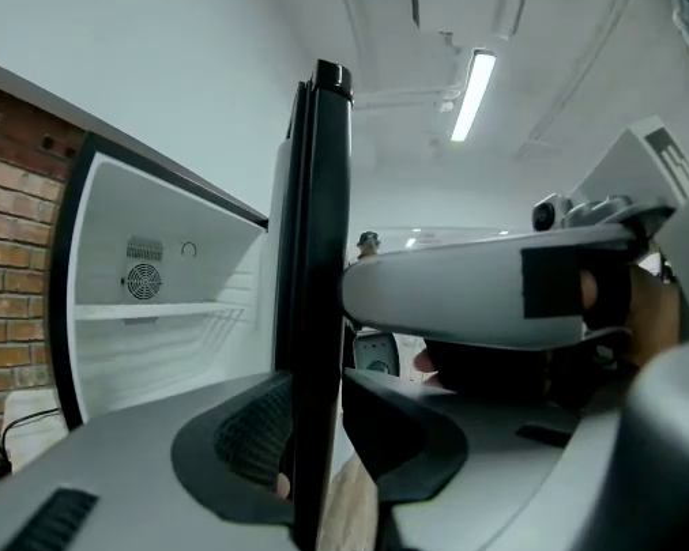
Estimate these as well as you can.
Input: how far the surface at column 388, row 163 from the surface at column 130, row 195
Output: 357.4 cm.
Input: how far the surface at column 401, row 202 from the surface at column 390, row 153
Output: 78.7 cm.
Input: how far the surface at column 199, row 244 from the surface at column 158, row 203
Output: 25.7 cm.
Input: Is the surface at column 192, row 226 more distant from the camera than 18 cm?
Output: Yes.
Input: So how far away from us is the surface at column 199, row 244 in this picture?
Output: 48.0 cm.
